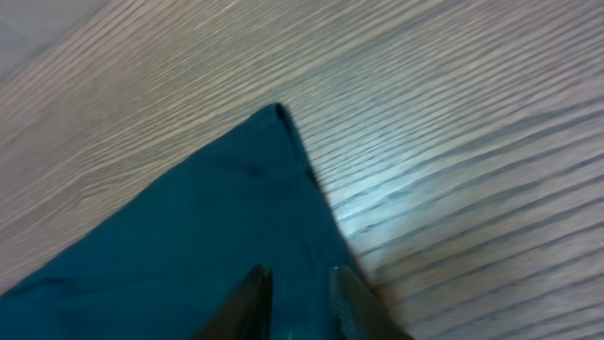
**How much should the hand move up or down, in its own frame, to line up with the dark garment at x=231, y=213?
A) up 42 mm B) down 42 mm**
B

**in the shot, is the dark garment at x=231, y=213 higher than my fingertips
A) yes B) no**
A

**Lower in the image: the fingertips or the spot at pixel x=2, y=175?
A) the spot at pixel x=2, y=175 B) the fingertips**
B

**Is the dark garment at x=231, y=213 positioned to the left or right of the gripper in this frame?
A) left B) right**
A

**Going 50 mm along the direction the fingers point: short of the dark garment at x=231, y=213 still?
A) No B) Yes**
B

